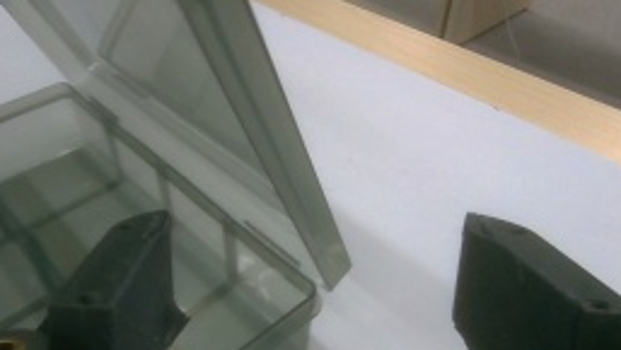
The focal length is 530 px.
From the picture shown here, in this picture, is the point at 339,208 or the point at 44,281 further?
the point at 339,208

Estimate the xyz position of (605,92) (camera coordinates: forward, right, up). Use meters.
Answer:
(1.603, 0.845, 0.232)

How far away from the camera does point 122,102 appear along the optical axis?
25.8 cm

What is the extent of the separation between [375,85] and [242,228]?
0.649ft

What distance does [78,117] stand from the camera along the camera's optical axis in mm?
285

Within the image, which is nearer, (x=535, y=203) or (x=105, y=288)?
(x=105, y=288)

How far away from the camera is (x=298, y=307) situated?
0.571 feet

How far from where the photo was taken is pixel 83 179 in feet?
0.914

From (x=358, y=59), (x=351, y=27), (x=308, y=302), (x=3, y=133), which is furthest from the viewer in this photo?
(x=351, y=27)

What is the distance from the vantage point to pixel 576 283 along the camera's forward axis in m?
0.076

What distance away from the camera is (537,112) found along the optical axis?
0.393 m

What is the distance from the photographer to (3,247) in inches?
9.40

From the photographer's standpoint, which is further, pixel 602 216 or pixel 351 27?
pixel 351 27

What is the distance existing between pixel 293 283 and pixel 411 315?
2.58 inches

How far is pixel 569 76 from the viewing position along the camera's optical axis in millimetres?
1662

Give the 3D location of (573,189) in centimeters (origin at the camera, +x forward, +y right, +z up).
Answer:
(29.8, 14.3, -0.9)

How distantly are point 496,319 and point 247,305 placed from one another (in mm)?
148

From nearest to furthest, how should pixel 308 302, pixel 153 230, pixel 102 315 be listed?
pixel 102 315 < pixel 153 230 < pixel 308 302

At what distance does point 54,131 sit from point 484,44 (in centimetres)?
169.1

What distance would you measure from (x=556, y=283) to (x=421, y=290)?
16.8 centimetres

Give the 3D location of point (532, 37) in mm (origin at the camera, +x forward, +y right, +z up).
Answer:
(1844, 733, 453)

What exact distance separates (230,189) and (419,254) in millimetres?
98

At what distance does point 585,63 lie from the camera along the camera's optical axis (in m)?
1.730
